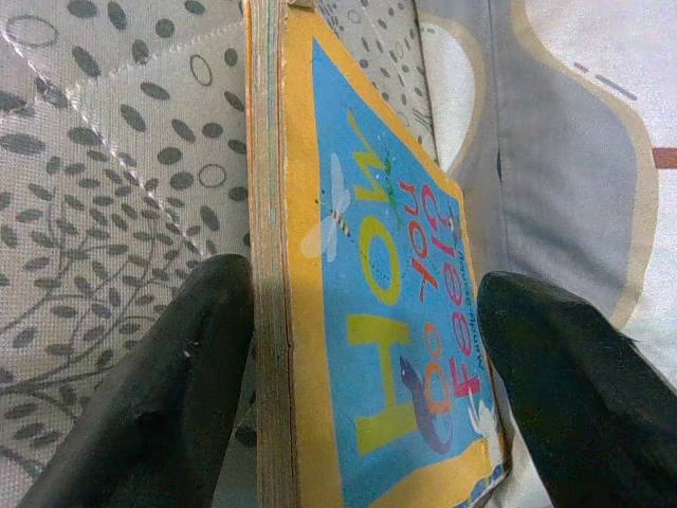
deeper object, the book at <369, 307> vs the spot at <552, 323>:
book at <369, 307>
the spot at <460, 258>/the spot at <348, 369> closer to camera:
spot at <348, 369>
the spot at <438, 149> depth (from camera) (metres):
0.26
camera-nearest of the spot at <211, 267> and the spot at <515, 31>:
spot at <211, 267>
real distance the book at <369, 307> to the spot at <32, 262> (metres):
0.08
